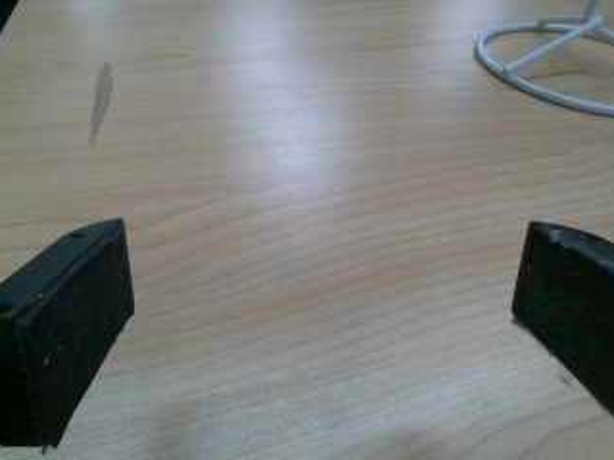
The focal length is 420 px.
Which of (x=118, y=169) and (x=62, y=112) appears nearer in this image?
(x=118, y=169)

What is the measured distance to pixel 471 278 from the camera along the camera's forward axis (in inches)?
6.16

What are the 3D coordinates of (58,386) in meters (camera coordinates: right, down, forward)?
(-0.040, 0.025, 0.064)

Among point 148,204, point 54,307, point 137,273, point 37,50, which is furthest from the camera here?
point 37,50

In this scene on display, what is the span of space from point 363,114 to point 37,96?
0.183 meters

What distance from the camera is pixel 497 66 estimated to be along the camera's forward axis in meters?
0.277

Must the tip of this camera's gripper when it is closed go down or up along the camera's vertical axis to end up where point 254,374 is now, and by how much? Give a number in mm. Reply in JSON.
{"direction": "down", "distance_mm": 36}

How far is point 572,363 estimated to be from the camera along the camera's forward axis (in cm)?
8.4

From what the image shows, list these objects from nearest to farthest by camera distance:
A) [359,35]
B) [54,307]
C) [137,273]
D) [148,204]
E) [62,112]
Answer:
[54,307], [137,273], [148,204], [62,112], [359,35]

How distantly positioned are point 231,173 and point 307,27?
0.184m

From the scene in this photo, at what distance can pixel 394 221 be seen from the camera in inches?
6.89

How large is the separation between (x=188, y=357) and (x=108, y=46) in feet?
0.790

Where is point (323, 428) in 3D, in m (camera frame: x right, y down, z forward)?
(0.004, 0.055, 0.115)

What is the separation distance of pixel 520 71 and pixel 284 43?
0.160 meters

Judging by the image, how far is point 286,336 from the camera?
0.134m

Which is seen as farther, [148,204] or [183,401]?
[148,204]

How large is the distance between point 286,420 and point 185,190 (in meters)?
0.106

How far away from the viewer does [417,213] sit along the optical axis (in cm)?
17.9

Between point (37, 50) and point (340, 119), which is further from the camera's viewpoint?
point (37, 50)

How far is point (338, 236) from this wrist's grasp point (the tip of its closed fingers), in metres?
0.053

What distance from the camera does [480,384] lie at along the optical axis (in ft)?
0.419

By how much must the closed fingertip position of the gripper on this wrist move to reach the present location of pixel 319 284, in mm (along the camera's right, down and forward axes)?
(2, 12, 35)

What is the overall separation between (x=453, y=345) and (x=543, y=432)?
1.25 inches

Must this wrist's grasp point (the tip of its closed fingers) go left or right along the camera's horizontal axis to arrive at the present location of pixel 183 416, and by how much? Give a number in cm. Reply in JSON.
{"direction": "left", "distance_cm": 3.7}

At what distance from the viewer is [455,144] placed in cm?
21.8

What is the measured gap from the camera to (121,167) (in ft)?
0.610

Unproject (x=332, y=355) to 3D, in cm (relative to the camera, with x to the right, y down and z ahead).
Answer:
(0.8, 3.9, 13.1)
